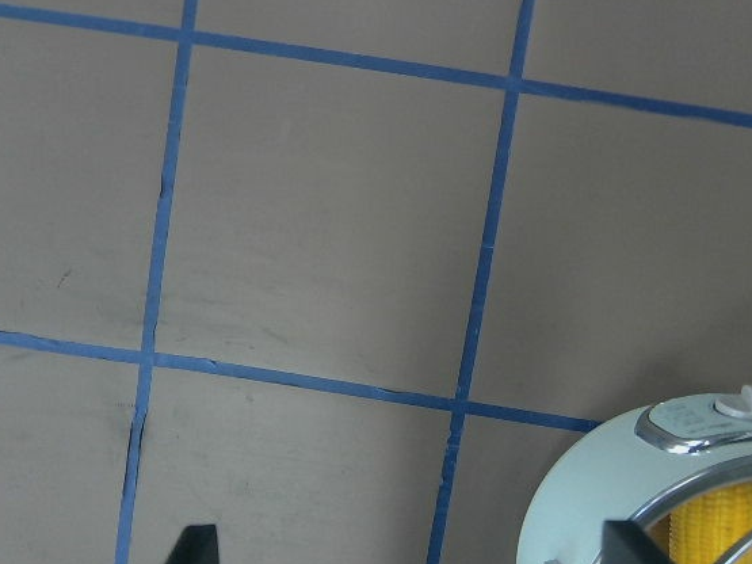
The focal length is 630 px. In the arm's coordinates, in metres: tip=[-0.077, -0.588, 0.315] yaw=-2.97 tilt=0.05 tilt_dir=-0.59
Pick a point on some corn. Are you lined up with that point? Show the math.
Corn: pixel (709, 522)
Where the gripper would land: (387, 357)
Error right in the image ≈ 0.196 m
Error up in the image ≈ -0.090 m
Image right, in the arm's axes = (cos(yaw), sin(yaw)) = (cos(-2.97), sin(-2.97)) = (-0.985, -0.171)
Image up, in the arm's axes = (-sin(yaw), cos(yaw)) = (0.171, -0.985)
Move = error right * image right + error up * image up = 0.196 * (-0.985, -0.171) + (-0.090) * (0.171, -0.985) = (-0.208, 0.055) m
Goal = tip + move = (-0.077, -0.588) + (-0.208, 0.055) = (-0.285, -0.533) m
Length of the move = sqrt((-0.208)^2 + 0.055^2) = 0.215 m
Lined up (within 0.02 m)? 0.215 >= 0.02, so no
